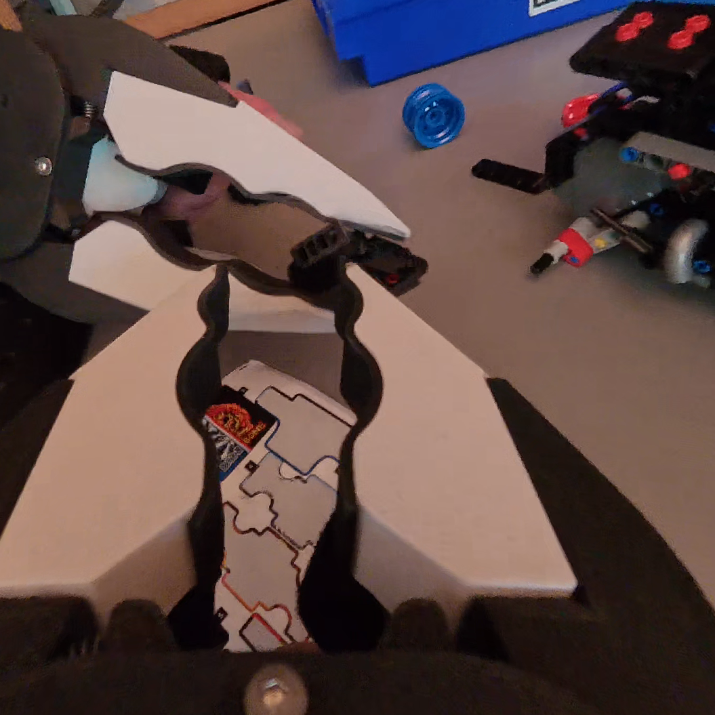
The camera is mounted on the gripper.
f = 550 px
Operator: Along the viewing direction, how far away is the blue wheel hub at (433, 115)? Measure in centimeters.
Robot: 32.3
Operator: Can you tell how far pixel (697, 79) is from the camera? Measure in centimeters.
Robot: 16.6
Operator: Can you measure the blue wheel hub at (433, 115) to pixel (486, 26)? Measure in centimeters.
Robot: 11.2
Operator: Is the gap between the camera and pixel (486, 26) smaller than 20 cm? Yes or no?
Robot: no
